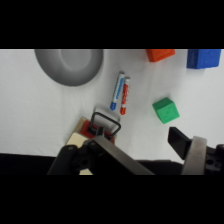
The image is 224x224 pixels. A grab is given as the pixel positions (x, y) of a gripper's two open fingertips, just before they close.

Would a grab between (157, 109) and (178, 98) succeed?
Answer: No

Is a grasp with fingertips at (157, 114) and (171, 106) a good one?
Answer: No

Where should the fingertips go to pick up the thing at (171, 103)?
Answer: [[153, 115], [175, 104]]

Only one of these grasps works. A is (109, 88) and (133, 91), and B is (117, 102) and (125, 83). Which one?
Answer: A

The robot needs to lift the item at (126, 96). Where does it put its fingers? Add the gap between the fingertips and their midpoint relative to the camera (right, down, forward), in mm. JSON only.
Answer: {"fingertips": [[110, 93], [131, 96]], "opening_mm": 69, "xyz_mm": [27, -61, 394]}

